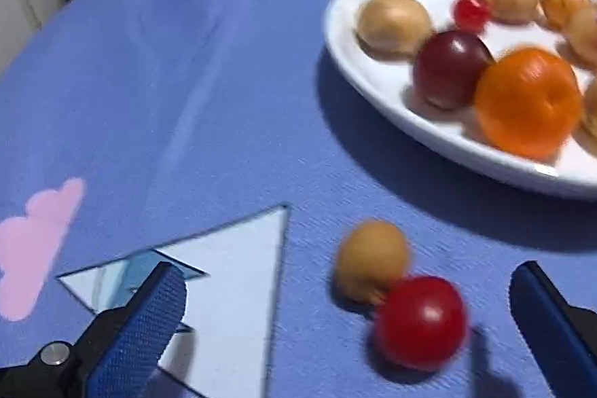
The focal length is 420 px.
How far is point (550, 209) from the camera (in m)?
0.165
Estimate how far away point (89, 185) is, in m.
0.190
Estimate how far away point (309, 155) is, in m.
0.197
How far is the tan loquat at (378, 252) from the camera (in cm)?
14.3
